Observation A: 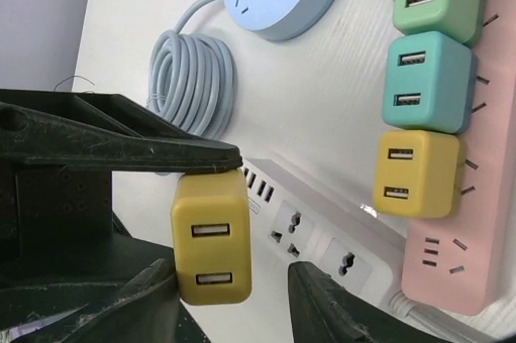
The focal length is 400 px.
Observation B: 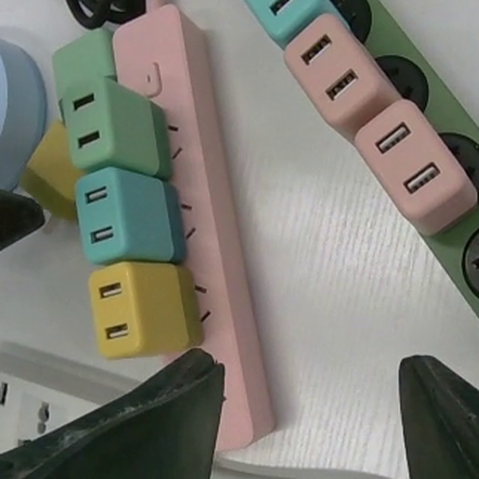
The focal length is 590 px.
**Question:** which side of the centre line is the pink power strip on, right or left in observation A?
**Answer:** right

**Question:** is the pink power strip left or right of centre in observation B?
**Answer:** left

